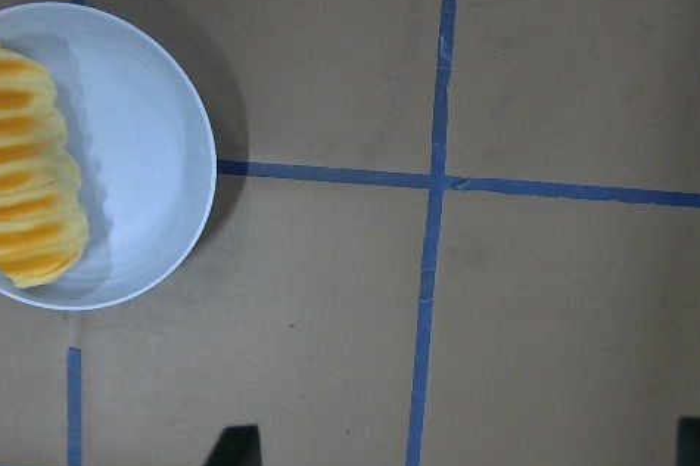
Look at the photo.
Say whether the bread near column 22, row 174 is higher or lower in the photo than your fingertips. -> In the photo, the bread near column 22, row 174 appears higher than the fingertips.
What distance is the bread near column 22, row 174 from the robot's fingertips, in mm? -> The gap is 376 mm.
